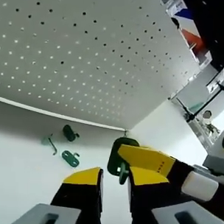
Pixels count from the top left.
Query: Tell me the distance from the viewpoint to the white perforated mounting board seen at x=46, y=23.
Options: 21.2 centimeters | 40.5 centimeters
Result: 21.2 centimeters
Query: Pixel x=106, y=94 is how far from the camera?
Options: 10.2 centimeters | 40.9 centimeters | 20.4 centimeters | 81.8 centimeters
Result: 40.9 centimeters
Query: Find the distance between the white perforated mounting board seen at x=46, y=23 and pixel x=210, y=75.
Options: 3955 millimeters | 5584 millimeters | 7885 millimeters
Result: 5584 millimeters
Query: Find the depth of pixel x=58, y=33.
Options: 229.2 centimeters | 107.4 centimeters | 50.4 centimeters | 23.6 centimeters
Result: 23.6 centimeters
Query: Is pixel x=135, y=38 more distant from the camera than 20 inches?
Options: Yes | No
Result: No
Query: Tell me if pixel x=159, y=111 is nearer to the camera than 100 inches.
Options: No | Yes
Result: Yes
